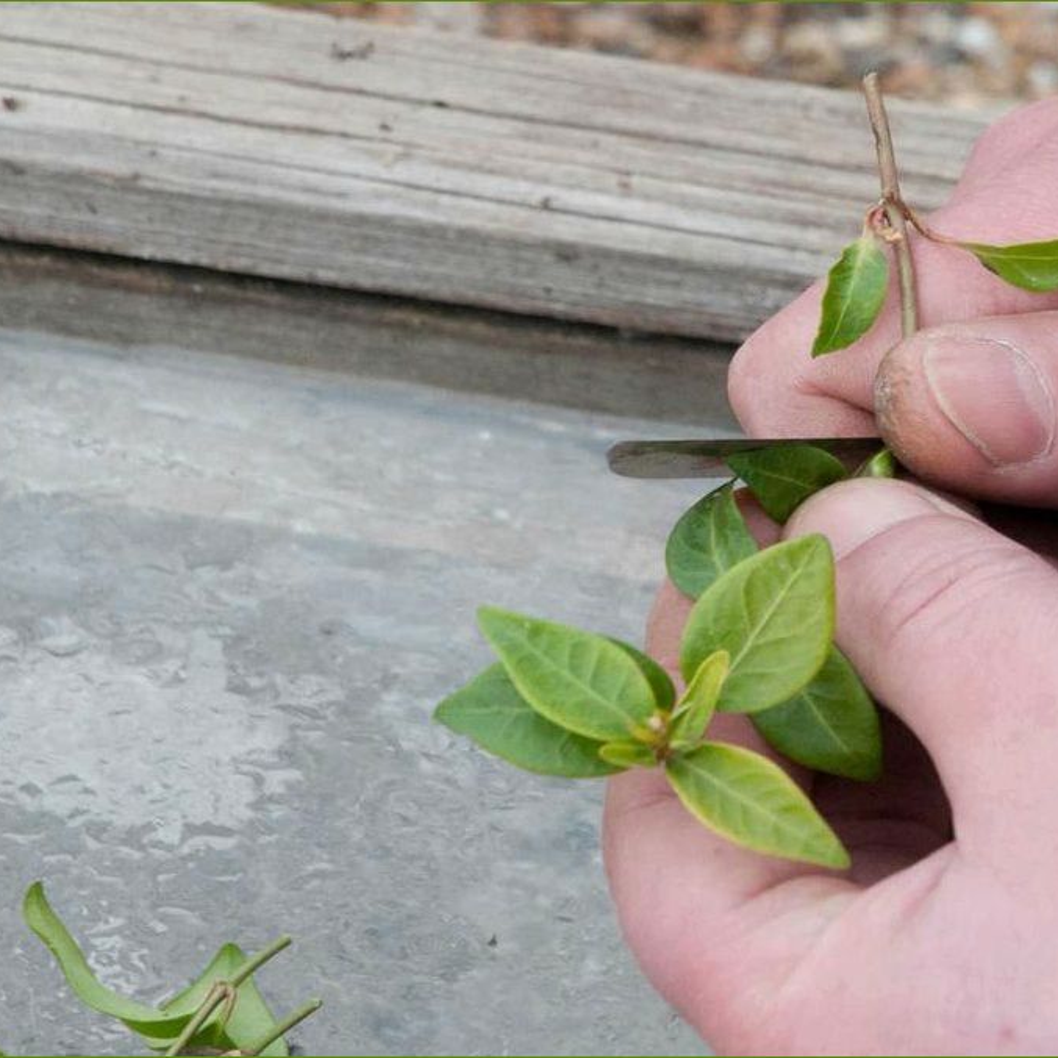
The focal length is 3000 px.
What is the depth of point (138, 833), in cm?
44.0
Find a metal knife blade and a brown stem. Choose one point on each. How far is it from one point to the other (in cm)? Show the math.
Metal knife blade: at (718, 453), depth ≈ 34.0 cm
Brown stem: at (893, 203), depth ≈ 37.0 cm
Gap across the image ≈ 3.7 cm
Depth gap = 37.0 − 34.0 = 3.0 cm
Distance = √(gap across the image² + depth gap²) = √(3.7² + 3.0²) = 4.8 cm
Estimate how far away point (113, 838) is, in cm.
44.0
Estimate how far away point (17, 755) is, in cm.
45.5
